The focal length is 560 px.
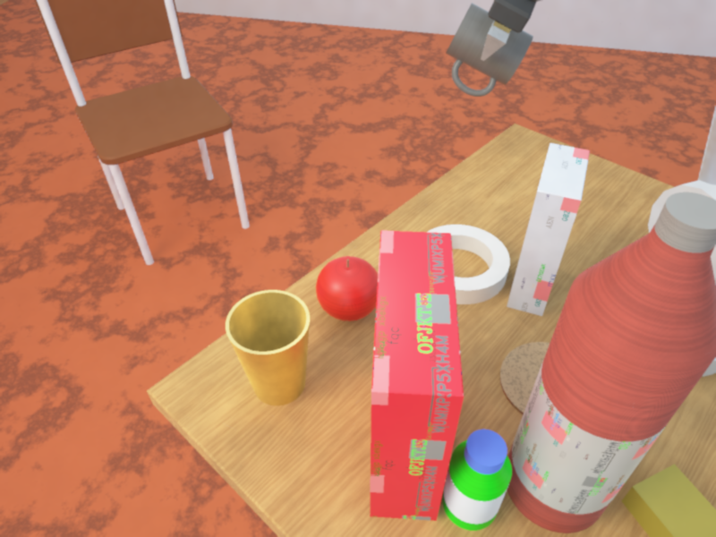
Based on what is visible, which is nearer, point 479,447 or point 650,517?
point 479,447

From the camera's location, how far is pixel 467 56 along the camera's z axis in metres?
0.826

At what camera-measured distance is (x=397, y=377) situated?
35.6 cm

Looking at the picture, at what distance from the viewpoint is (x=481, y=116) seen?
9.131ft

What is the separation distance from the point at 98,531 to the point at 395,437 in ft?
4.304

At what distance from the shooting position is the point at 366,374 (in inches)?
23.20

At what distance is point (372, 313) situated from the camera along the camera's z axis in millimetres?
649

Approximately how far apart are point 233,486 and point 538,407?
292mm

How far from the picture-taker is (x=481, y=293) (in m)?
0.648

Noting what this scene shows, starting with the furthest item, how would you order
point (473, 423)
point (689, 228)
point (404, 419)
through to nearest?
point (473, 423) → point (404, 419) → point (689, 228)

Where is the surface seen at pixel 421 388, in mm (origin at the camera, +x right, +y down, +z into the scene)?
(40, 75, 350)

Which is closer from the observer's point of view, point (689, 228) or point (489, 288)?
point (689, 228)

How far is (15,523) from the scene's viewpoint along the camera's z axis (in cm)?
140.3

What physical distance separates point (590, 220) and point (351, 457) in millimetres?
467

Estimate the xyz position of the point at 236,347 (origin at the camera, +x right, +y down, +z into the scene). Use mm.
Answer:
(-106, 69, 493)

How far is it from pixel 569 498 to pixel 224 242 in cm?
185.8

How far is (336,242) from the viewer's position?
6.994 feet
